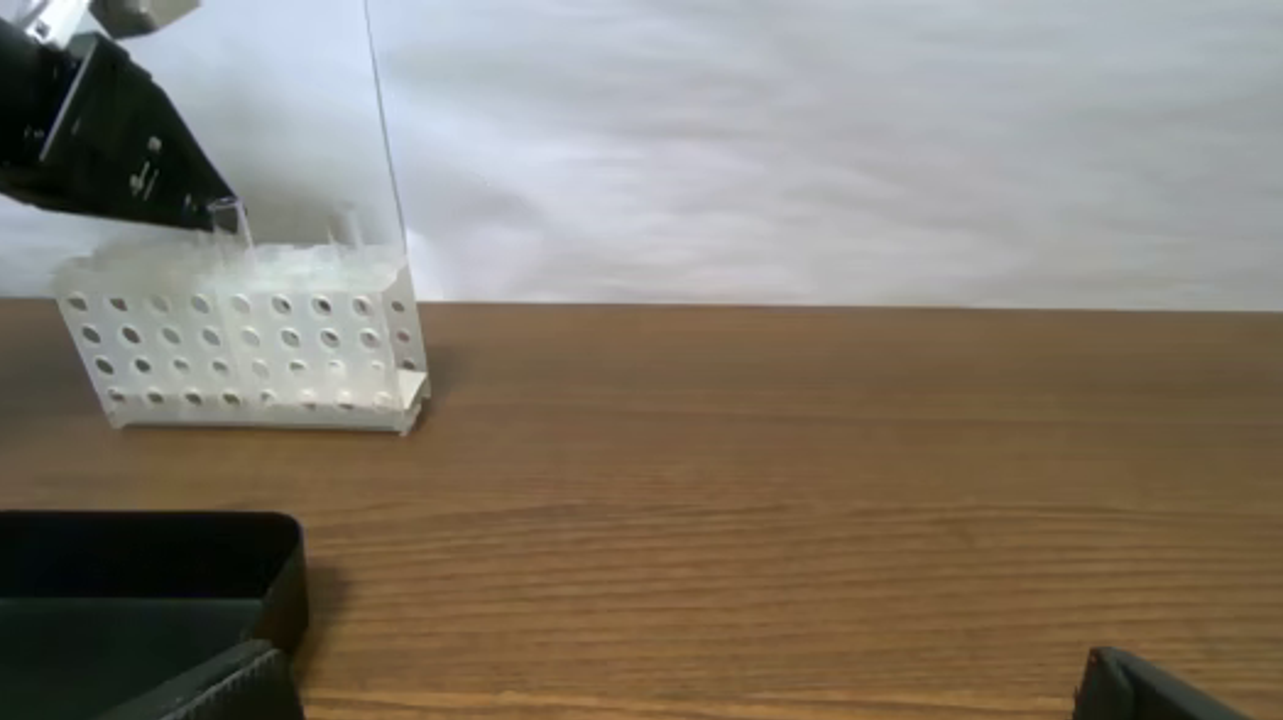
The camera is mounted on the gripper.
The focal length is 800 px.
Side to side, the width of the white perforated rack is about 10.2 cm.
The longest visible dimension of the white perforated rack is 18.7 cm.
